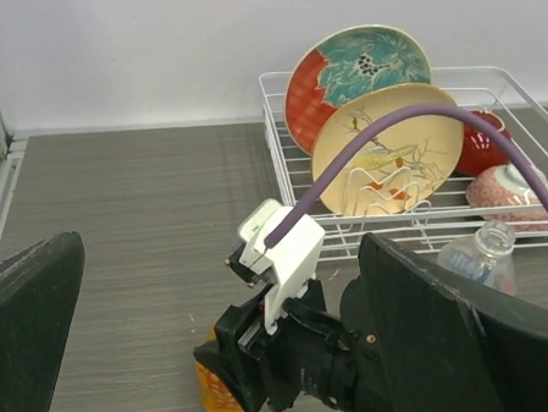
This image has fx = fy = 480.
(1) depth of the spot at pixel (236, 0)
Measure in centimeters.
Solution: I'd estimate 70.6 cm.
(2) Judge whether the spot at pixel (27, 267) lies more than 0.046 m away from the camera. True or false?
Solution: True.
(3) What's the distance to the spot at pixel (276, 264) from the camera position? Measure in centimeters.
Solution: Approximately 29.5 cm.
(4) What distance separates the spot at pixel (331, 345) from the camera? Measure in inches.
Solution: It's 12.6 in away.
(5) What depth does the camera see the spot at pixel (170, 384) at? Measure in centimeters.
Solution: Depth: 49.7 cm.
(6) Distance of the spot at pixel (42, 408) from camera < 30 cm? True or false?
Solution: True.
